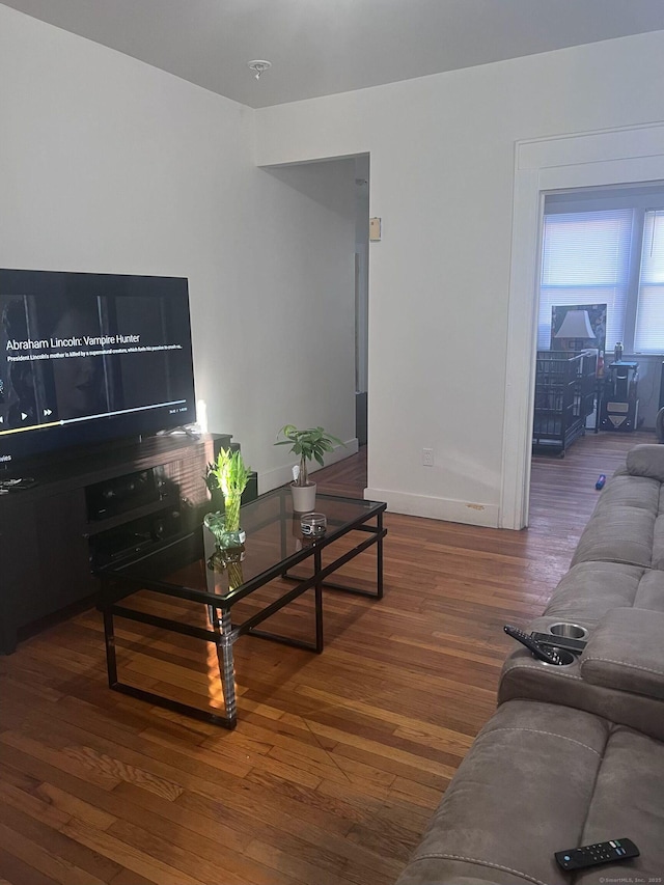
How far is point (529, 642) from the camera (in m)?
1.57
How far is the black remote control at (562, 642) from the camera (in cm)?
161.5
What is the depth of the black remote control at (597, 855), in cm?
102.3
